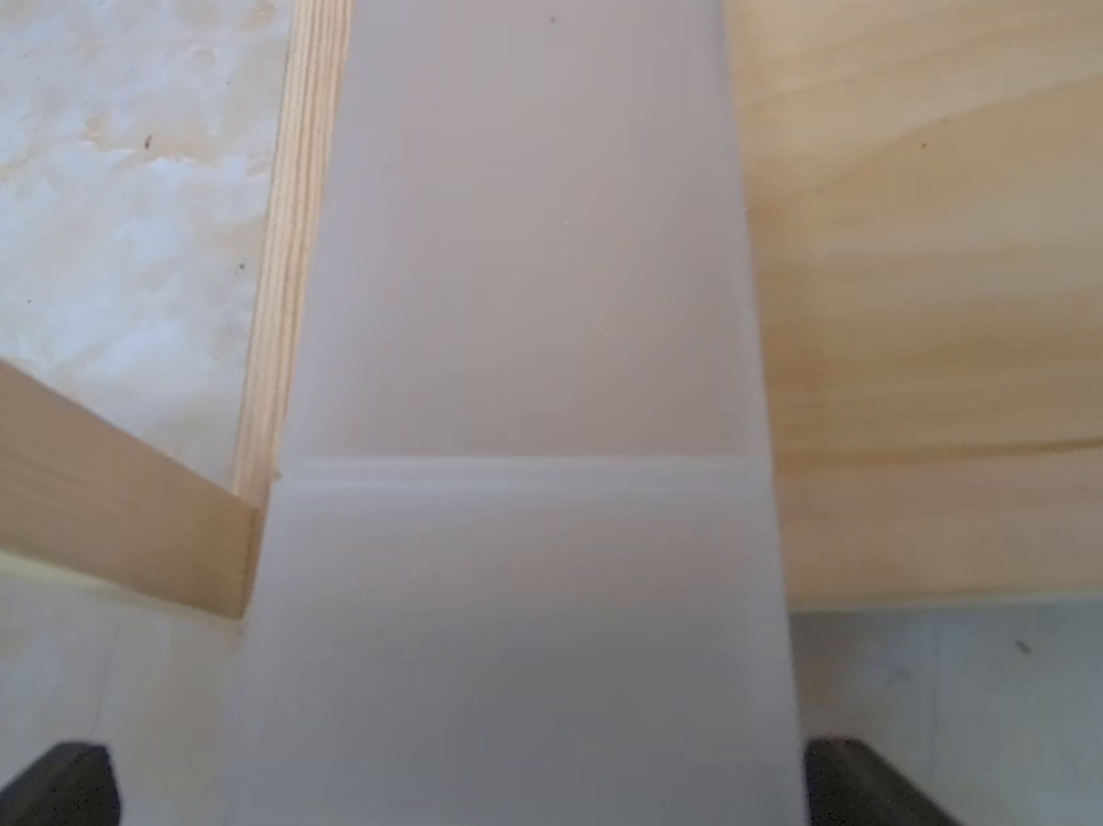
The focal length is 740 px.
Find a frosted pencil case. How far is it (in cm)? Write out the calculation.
Pixel: (525, 223)
Edge pixels: (300, 339), (755, 293)
Span in pixels = √((755 − 300)² + (339 − 293)²) = 457 px
Actual span ≈ 7.0 cm
Distance from the camera = focal length × actual span ÷ span in pixels = 740 × 7.0 ÷ 457 = 11.3 cm
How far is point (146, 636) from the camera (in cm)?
15.9
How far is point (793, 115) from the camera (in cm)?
15.3
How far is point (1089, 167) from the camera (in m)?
0.133
